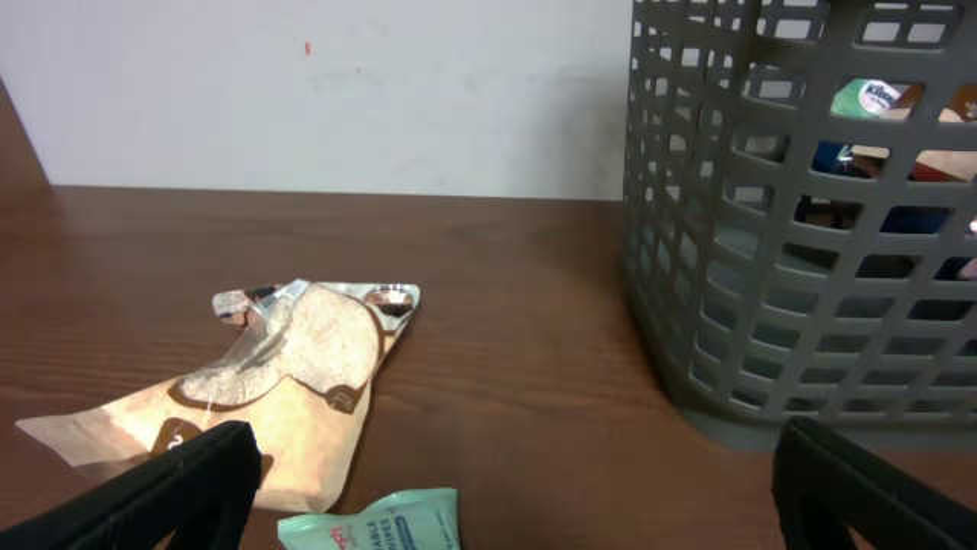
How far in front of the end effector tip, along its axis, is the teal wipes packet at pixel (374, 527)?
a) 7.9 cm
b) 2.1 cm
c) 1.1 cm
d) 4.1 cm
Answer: a
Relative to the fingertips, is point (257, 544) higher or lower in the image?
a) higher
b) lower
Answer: b
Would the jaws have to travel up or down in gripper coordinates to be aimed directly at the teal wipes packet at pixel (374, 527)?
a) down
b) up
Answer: a
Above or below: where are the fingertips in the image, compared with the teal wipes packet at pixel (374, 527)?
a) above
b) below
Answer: a
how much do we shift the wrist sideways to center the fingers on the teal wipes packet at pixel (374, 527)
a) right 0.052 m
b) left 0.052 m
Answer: b
